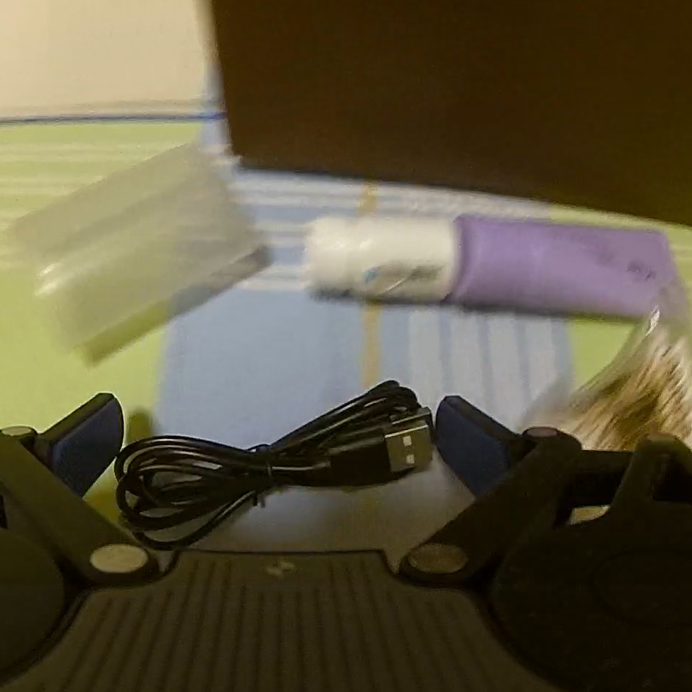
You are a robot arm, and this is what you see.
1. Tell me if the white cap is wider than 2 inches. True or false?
False
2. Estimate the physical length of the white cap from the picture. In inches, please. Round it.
2
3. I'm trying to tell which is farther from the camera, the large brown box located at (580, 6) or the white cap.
white cap
